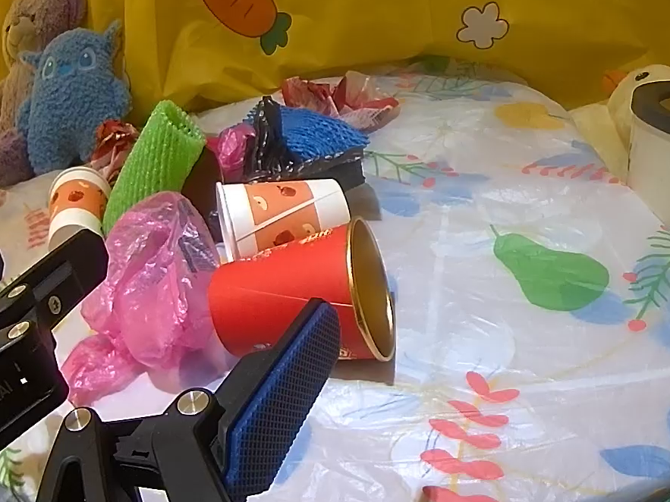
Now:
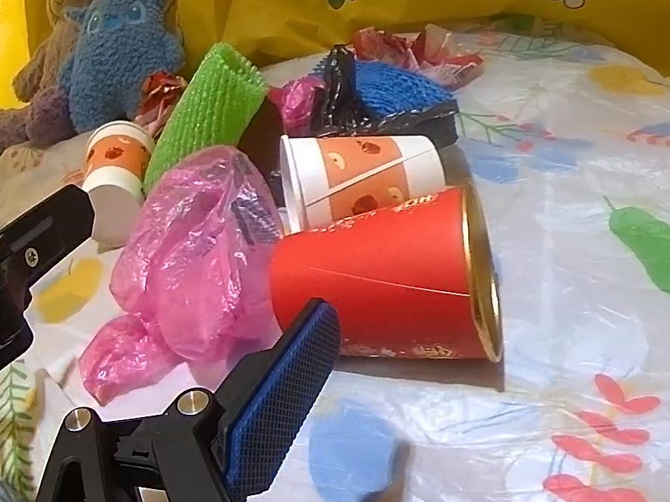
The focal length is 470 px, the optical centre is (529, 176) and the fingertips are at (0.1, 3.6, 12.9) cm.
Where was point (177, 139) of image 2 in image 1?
[131, 184]
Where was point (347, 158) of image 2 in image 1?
[268, 200]
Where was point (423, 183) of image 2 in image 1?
[331, 219]
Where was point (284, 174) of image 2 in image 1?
[220, 214]
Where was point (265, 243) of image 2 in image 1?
[205, 271]
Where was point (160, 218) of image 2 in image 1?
[121, 253]
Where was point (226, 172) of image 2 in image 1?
[173, 214]
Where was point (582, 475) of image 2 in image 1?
[451, 450]
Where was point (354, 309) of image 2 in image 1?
[273, 320]
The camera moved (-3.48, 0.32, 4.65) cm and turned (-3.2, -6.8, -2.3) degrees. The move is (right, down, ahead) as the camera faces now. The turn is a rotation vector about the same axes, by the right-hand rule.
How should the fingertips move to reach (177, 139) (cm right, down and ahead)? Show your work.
In image 1: (131, 184)
Lens distortion: too large to triangulate
Depth ≈ 23.1 cm
Right of the camera ≈ -21.8 cm
Down from the camera ≈ -2.3 cm
Offset = (right, down, depth) - fingertips = (-21.8, -2.3, 23.1) - (0.1, 3.6, 12.9) = (-21.9, -5.9, 10.2) cm
Would the fingertips close on that exact spot? no
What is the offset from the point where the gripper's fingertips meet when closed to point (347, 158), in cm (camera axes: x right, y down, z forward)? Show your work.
In image 1: (268, 200)
Lens distortion: too large to triangulate
Depth ≈ 21.7 cm
Right of the camera ≈ -8.9 cm
Down from the camera ≈ -0.9 cm
Offset = (right, down, depth) - fingertips = (-8.9, -0.9, 21.7) - (0.1, 3.6, 12.9) = (-9.0, -4.5, 8.8) cm
Would the fingertips close on that exact spot? no
